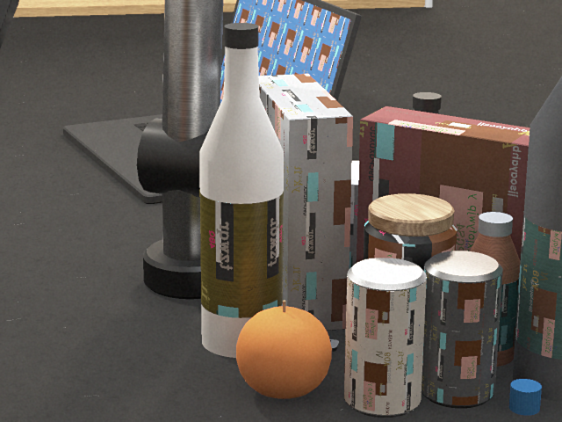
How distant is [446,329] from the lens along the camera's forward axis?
1.168 m

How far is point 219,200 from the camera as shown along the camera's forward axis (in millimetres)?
1239

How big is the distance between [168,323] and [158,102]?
0.834 meters

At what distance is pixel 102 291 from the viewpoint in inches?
56.32

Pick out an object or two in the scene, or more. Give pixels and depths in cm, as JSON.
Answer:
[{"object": "can", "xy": [385, 337], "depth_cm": 114.7}, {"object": "bottle", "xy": [240, 202], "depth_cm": 123.4}]

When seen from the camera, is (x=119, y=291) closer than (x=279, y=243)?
No

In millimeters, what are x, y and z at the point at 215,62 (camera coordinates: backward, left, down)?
(-1371, 64, -145)

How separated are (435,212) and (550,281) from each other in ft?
0.383

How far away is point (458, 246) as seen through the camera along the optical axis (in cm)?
132.0

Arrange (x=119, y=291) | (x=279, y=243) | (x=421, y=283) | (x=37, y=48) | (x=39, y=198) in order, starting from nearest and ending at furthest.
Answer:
(x=421, y=283) < (x=279, y=243) < (x=119, y=291) < (x=39, y=198) < (x=37, y=48)

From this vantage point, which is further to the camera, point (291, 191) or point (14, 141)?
point (14, 141)

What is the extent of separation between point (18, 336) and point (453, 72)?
1198mm

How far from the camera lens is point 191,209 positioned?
4.590 ft

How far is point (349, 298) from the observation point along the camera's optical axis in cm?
116.0

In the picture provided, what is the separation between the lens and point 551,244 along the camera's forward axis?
3.825 ft

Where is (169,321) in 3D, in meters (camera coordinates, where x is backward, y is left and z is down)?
(-1.361, 0.109, 0.108)

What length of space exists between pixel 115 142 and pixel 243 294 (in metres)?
0.677

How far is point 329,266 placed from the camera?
4.331 feet
